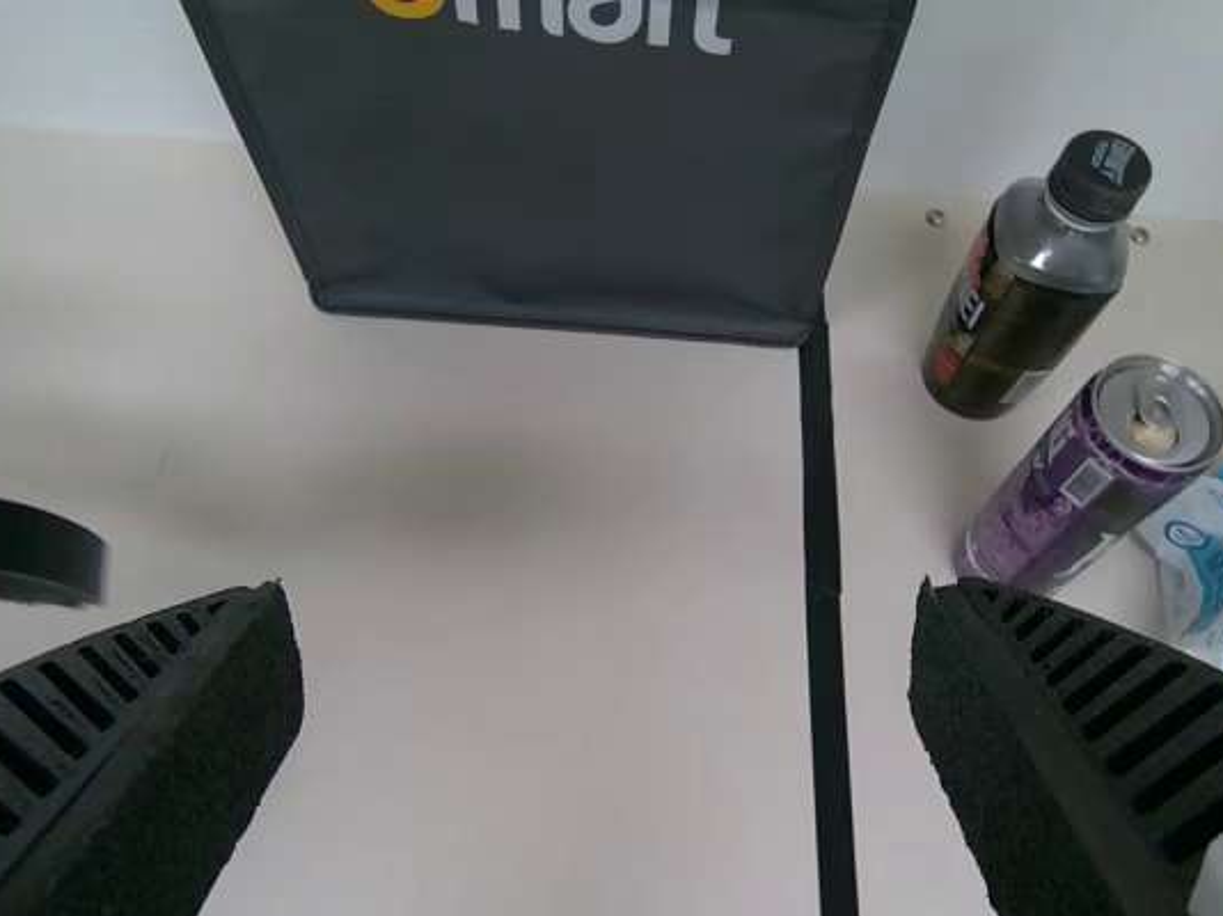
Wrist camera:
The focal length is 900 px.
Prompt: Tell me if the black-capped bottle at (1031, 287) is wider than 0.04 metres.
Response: yes

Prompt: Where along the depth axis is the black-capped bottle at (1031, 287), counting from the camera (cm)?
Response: roughly 43.0 centimetres

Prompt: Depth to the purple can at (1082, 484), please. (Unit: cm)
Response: roughly 37.1 centimetres

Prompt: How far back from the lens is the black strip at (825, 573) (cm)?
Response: roughly 48.1 centimetres

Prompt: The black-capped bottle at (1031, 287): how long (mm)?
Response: roughly 167 millimetres

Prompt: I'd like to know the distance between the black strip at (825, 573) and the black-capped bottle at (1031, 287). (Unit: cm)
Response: roughly 17.4 centimetres

